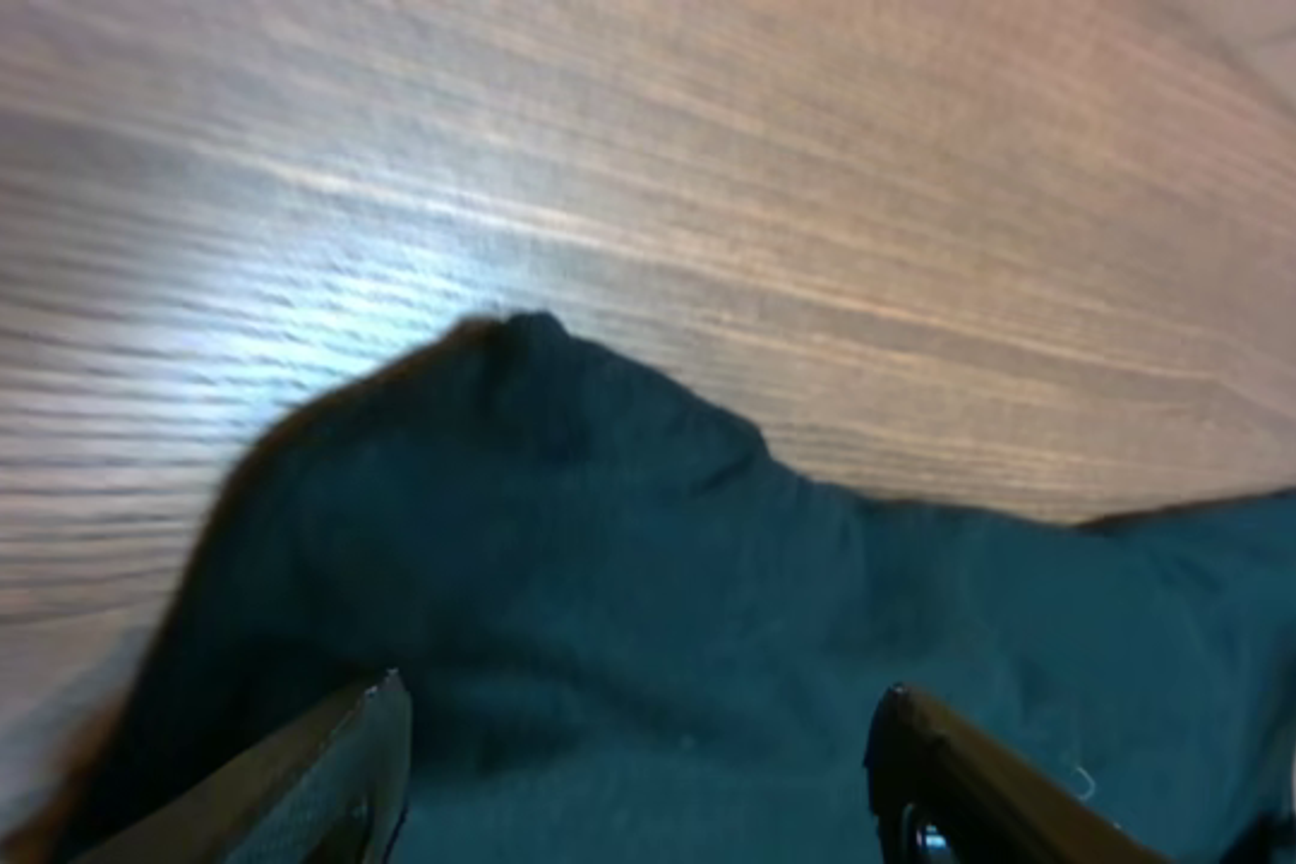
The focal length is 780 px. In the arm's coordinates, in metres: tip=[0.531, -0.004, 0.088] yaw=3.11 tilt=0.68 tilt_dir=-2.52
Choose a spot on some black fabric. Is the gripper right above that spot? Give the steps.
Black fabric: at (517, 529)
Where the gripper would land: (438, 577)
Offset right in the picture: about 0.016 m
Offset up in the picture: about 0.010 m
Picture right, in the arm's axes = (cos(yaw), sin(yaw)) = (cos(3.11), sin(3.11)) = (-1.000, 0.032)
Picture up, in the arm's axes = (-sin(yaw), cos(yaw)) = (-0.032, -1.000)
Move = offset right * picture right + offset up * picture up = 0.016 * (-1.000, 0.032) + 0.010 * (-0.032, -1.000) = (-0.016, -0.009) m
New position = tip + move = (0.531, -0.004) + (-0.016, -0.009) = (0.515, -0.013) m
Length of the move = sqrt((-0.016)^2 + (-0.009)^2) = 0.018 m
Lined up (within 0.02 m)? 0.018 < 0.02, so yes
